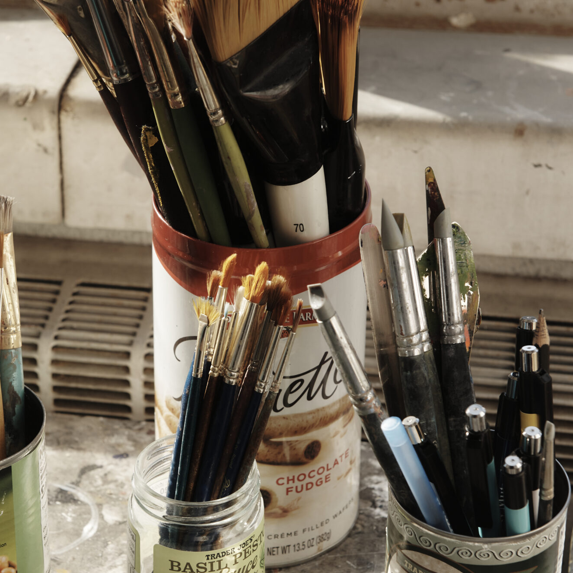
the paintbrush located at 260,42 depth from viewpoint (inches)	29.1
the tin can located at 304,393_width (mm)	103
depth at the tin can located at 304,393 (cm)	80.6
